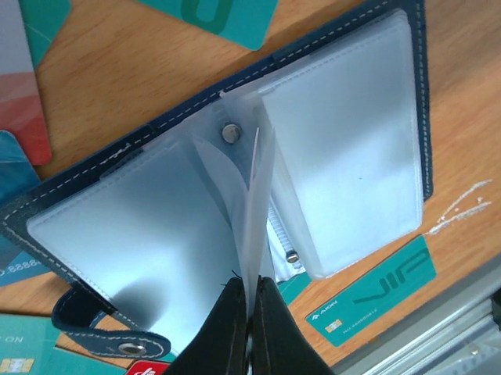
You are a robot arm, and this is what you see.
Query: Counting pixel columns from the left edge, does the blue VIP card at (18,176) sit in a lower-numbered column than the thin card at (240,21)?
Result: Yes.
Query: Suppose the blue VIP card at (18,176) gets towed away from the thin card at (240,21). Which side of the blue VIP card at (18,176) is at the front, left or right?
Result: Left.
